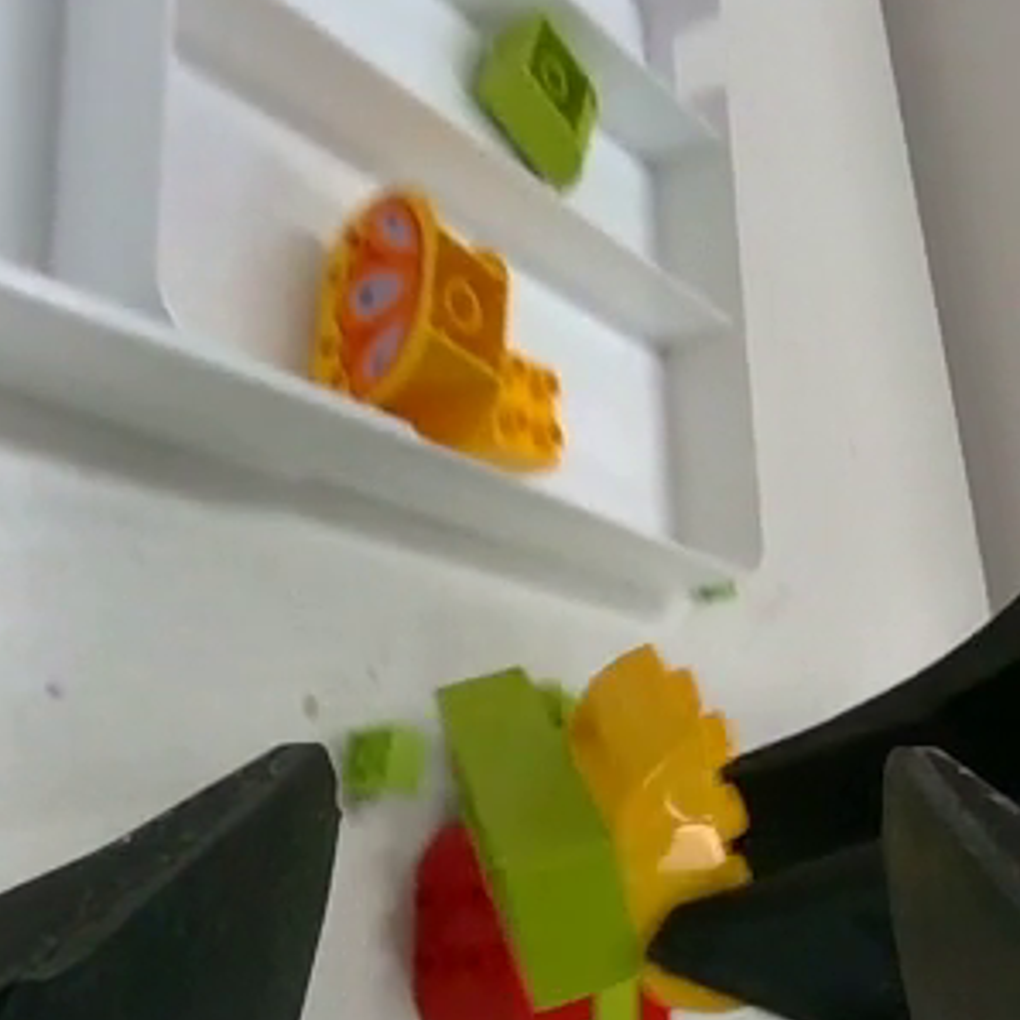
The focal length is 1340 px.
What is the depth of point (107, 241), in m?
0.276
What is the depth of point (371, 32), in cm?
39.6
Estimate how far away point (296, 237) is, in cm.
35.4
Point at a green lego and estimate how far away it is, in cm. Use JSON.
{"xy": [528, 80], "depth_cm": 42.2}
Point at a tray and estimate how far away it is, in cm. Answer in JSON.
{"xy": [90, 53], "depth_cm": 29.1}
